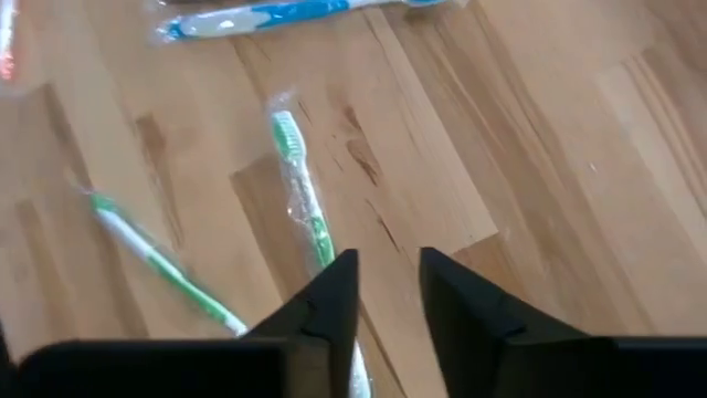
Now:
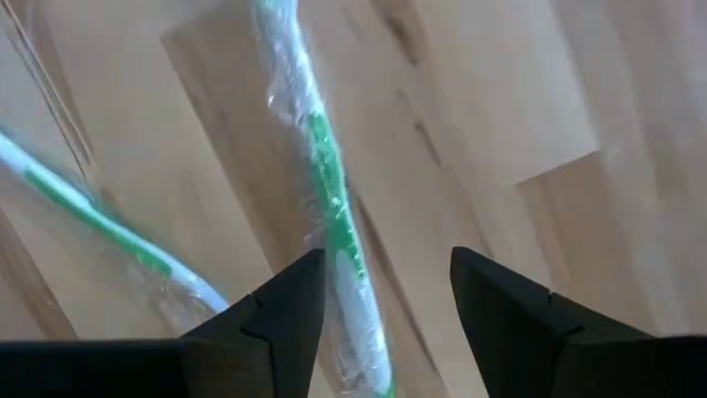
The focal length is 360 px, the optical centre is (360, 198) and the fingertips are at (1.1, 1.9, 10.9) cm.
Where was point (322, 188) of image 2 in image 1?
[319, 262]
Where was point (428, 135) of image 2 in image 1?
[386, 226]
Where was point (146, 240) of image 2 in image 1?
[213, 299]
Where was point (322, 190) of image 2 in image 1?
[319, 263]
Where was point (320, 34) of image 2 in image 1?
[320, 173]
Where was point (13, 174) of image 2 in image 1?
[140, 258]
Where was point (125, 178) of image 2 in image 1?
[203, 259]
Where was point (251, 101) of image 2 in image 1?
[278, 211]
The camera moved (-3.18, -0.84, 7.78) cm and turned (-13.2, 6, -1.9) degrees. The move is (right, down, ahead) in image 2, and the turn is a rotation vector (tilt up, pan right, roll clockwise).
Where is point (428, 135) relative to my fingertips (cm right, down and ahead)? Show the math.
In image 1: (386, 226)
Lens distortion: small
With the camera's turn undone = (386, 226) rotated by (13.2, -6, 1.9) degrees = (349, 143)
Parallax in x = 349 - 428 = -79 px
Pixels from centre = 349 - 360 = -11 px
Depth = (focal length · move right - pixels from centre · move ahead) / parallax = (360 · (-3.18) - (-11) · 7.78) / (-79) = (-1144.8 - (-85.58)) / (-79) = -1059.22 / (-79) = 13.4 cm
Right of the camera = (x - centre x) · depth / focal length = (428 - 360) · 13.4 / 360 = 2.5 cm
Down from the camera = (y - centre y) · depth / focal length = (135 - 198) · 13.4 / 360 = -2.3 cm
Offset = (right, down, depth) - fingertips = (2.5, -2.3, 13.4) - (1.1, 1.9, 10.9) = (1.4, -4.2, 2.5) cm
Would the fingertips close on that exact spot? no
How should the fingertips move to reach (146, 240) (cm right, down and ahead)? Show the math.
In image 1: (213, 299)
Lens distortion: small
With the camera's turn undone = (213, 299) rotated by (13.2, -6, 1.9) degrees = (171, 211)
Parallax in y = 211 - 240 = -29 px
Pixels from centre = 211 - 198 = 13 px
Depth = (focal length · move down - pixels from centre · move ahead) / parallax = (360 · (-0.84) - 13 · 7.78) / (-29) = (-302.4 - 101.14) / (-29) = -403.54 / (-29) = 13.9 cm
Right of the camera = (x - centre x) · depth / focal length = (146 - 360) · 13.9 / 360 = -8.3 cm
Down from the camera = (y - centre y) · depth / focal length = (240 - 198) · 13.9 / 360 = 1.6 cm
Offset = (right, down, depth) - fingertips = (-8.3, 1.6, 13.9) - (1.1, 1.9, 10.9) = (-9.4, -0.3, 3.0) cm
Would the fingertips close on that exact spot? no
